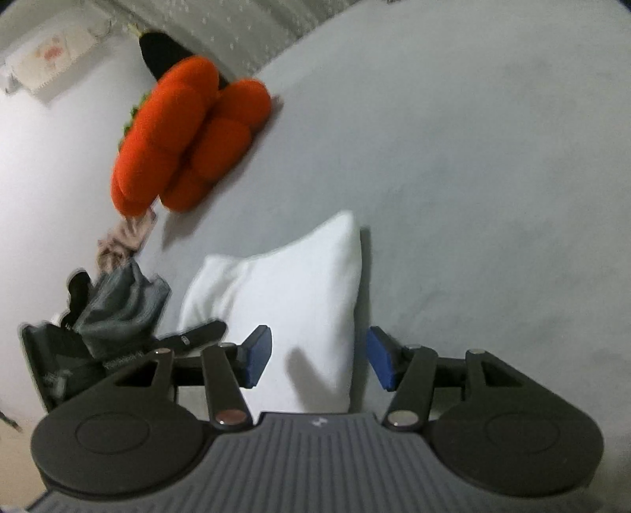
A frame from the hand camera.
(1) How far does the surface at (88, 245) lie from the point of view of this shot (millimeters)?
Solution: 1259 mm
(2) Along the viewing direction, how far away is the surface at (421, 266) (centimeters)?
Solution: 16.6 cm
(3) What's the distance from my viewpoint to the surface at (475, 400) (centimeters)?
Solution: 5.6 cm
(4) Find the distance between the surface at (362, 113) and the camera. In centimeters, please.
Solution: 30.0 cm
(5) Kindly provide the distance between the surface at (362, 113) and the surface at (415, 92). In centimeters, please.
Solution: 7.0 cm
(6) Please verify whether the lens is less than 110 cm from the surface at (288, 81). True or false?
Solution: True
